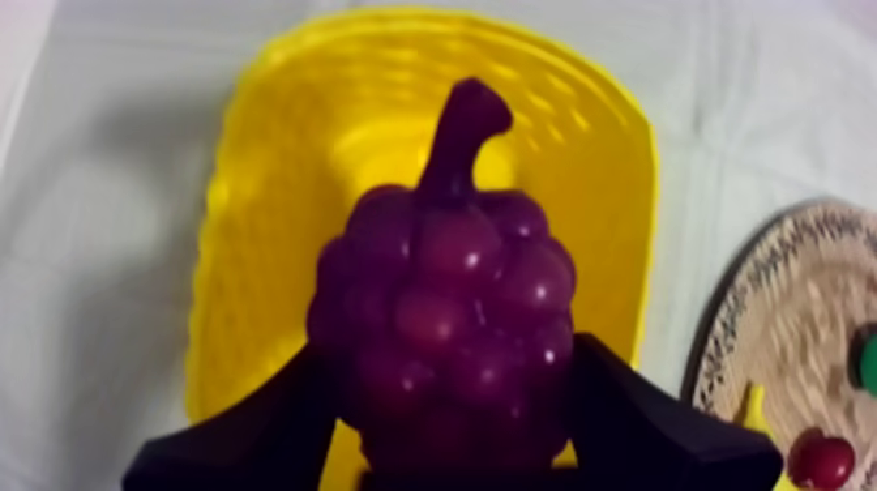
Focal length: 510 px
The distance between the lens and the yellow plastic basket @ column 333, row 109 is 11 inches.
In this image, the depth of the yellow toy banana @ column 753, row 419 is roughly 12 inches.
